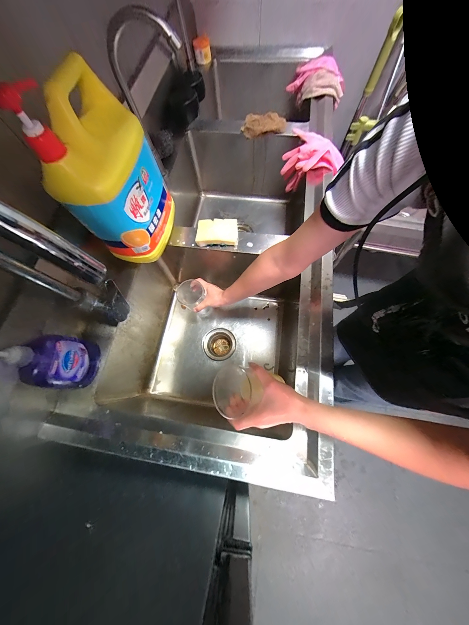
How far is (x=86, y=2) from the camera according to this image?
0.333 meters

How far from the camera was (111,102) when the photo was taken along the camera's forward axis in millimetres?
342

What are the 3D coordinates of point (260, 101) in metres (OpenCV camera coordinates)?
(0.130, -1.068, 1.031)

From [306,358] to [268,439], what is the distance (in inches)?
6.95

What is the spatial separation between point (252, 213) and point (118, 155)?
24.80 inches

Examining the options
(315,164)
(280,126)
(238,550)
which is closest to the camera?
(238,550)

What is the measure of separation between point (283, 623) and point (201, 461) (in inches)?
47.68

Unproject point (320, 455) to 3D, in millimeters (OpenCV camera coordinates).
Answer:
(153, 255, 362)

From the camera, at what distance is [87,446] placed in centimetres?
38.9

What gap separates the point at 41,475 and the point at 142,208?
503 mm

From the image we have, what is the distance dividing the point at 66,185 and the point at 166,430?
0.454 metres

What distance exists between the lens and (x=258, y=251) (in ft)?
1.766

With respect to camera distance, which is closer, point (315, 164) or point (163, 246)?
point (163, 246)

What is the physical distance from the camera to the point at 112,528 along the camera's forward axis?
29.2 cm

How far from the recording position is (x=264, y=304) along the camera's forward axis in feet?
2.457

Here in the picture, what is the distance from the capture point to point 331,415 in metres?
0.304

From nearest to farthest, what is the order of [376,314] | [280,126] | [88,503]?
[88,503] < [376,314] < [280,126]

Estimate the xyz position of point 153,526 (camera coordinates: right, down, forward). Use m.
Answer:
(-0.118, 0.310, 0.295)

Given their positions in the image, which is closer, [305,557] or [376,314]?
[376,314]

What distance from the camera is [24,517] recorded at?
0.290m

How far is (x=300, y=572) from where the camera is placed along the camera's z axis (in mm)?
946

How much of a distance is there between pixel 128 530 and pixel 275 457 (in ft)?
0.807

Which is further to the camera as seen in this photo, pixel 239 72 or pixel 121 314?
pixel 239 72
